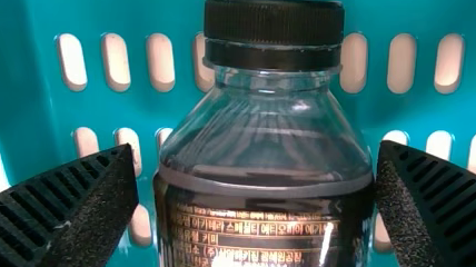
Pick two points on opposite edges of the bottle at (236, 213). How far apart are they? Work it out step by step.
True size ≈ 5.7 cm
Endpoints: (157, 213), (370, 213)
Size in the image = 370 − 157 = 213 px
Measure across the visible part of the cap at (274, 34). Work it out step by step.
True size ≈ 3.6 cm
Endpoints: (203, 30), (342, 38)
Size in the image = √((342 − 203)² + (38 − 30)²) = 139 px
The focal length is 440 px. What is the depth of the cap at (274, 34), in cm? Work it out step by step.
Depth = focal length × true size ÷ size in the image = 440 × 3.6 ÷ 139 = 11.4 cm
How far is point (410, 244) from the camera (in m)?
0.104
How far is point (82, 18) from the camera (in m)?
0.158
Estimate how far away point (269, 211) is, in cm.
10.4
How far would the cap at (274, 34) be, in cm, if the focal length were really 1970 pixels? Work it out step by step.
Depth = focal length × true size ÷ size in the image = 1970 × 3.6 ÷ 139 = 51.0 cm
